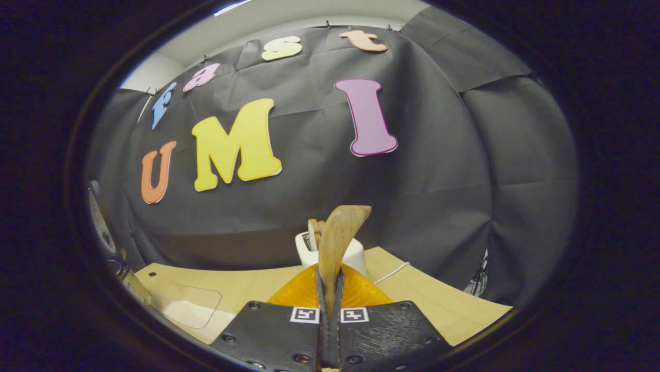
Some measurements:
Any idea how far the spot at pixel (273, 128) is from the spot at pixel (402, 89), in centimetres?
About 48.4 centimetres
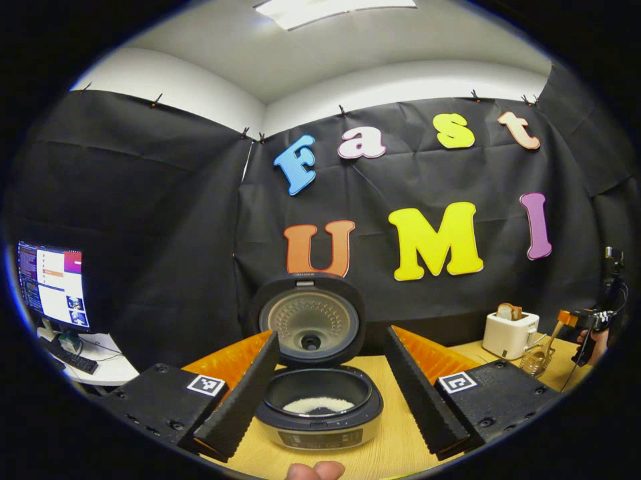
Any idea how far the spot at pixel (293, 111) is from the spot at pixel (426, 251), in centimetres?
About 190.1 centimetres
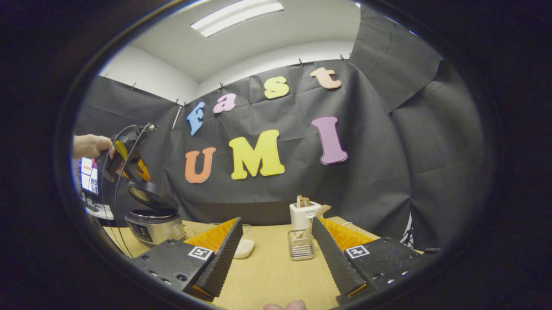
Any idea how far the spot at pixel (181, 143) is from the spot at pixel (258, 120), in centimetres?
About 78.4 centimetres
